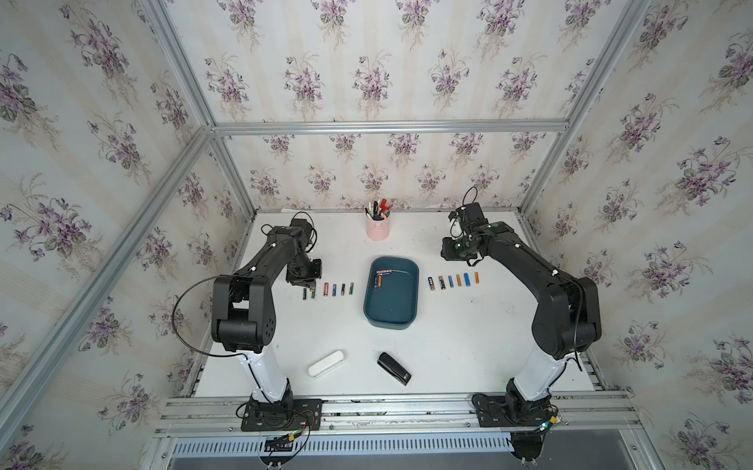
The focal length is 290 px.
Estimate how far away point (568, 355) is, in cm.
52.5
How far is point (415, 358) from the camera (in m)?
0.840
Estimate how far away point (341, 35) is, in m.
0.789
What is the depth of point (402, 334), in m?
0.889
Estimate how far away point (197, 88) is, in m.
0.856
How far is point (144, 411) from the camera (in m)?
0.700
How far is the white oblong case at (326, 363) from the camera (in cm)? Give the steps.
Physical size ≈ 10.7 cm
Endpoints: (309, 373), (344, 353)
Size in the image = √((344 − 309)² + (373 − 353)²) = 40 px
Depth = focal length × physical size / size in the image = 290 × 10.7 / 40 = 77.6 cm
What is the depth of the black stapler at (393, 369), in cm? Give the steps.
Physical size ≈ 10.4 cm
Endpoints: (378, 356), (408, 382)
Size in the image = √((408 − 378)² + (382 − 356)²) = 40 px
Depth = focal length × physical size / size in the image = 290 × 10.4 / 40 = 75.4 cm
